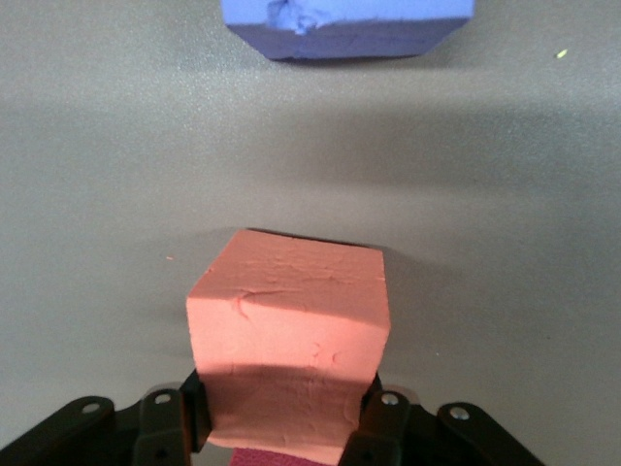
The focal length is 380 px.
> I need the actual distance from the spot at pixel column 228, row 291 to the spot at pixel column 264, row 148, not the on-screen one. (Unit: inches) Digits only.
2.8
> depth of the spot at pixel column 441, row 415
(Unit: inches) Digits only.
4.4
> Estimate how far from the lens the spot at pixel column 151, row 145 is. (Unit: inches) Digits only.
6.3
> Has the spot at pixel column 86, row 347 got more than 4 inches of space between it and the camera?
Yes
> The spot at pixel column 228, row 291 or the spot at pixel column 264, row 148, farther from camera?
spot at pixel column 264, row 148
